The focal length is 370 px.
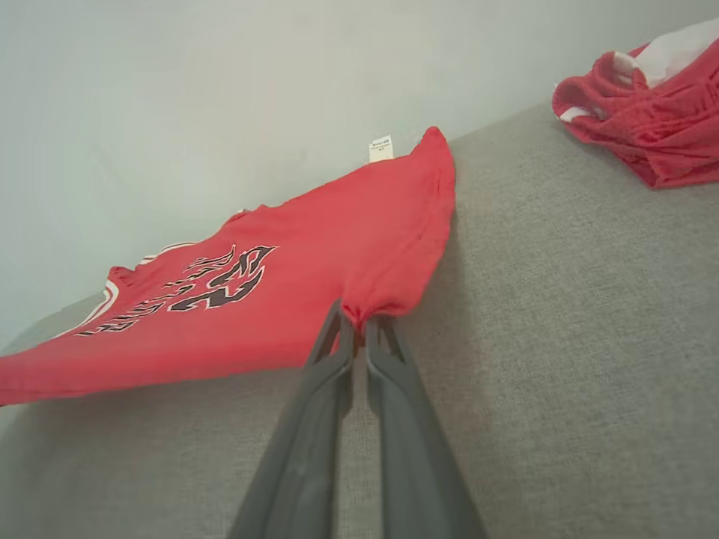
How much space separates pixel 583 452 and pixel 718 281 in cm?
10.0

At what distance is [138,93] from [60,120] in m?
0.129

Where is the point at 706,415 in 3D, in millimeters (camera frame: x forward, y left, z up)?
(120, -124, -52)

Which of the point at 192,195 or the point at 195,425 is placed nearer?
the point at 195,425

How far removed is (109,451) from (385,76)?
1.591 ft

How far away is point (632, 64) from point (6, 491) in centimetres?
50.2

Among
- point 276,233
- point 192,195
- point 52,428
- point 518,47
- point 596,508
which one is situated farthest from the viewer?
point 192,195

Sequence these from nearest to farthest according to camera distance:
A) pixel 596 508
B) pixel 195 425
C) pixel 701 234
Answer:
pixel 596 508, pixel 701 234, pixel 195 425

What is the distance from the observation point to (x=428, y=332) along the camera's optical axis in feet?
0.640

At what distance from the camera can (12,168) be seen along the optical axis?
57.4 centimetres

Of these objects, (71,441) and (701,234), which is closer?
(701,234)

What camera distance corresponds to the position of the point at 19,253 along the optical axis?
66.9 centimetres

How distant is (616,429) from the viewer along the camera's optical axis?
129 mm

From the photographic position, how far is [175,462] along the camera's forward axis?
19.8 centimetres

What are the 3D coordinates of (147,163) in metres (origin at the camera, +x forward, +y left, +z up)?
(0.568, 0.313, 0.156)

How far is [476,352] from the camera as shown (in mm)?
174

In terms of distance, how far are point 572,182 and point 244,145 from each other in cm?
45.2

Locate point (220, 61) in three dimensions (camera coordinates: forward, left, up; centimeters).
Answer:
(48.5, 17.3, 26.1)

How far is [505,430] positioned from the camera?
0.145 metres

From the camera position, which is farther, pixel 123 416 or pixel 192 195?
pixel 192 195

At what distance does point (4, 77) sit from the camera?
0.498m

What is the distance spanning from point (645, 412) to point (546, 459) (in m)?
0.041

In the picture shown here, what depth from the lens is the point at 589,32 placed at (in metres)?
0.447
